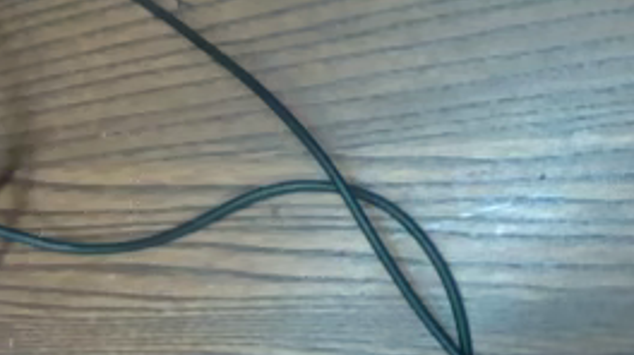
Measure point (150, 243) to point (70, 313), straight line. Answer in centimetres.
4.1
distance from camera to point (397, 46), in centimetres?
28.8
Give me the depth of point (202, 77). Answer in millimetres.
306
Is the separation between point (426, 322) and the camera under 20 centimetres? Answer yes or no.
No.
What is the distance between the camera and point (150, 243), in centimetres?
30.2
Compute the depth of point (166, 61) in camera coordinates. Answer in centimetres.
31.1
